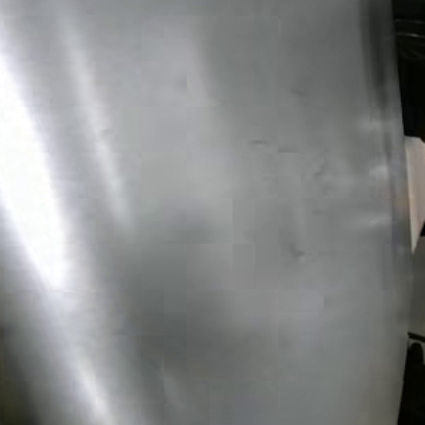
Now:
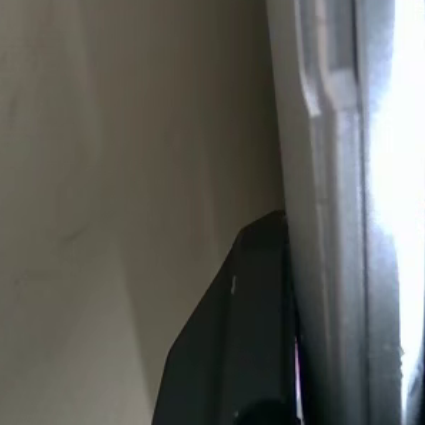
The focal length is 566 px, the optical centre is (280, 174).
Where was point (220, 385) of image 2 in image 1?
on the gripper
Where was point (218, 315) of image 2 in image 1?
on the gripper
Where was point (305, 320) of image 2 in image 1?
on the gripper
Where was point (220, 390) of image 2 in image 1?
on the gripper
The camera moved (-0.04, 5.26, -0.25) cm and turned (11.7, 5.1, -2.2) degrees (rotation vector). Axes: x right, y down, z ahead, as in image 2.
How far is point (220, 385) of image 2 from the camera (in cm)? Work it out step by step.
Same point in image 1: it moves with the camera, so can't triangulate
Estimated depth ~ 6.1 cm
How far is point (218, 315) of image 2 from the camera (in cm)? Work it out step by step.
Same point in image 1: it moves with the camera, so can't triangulate
Estimated depth ~ 6.9 cm
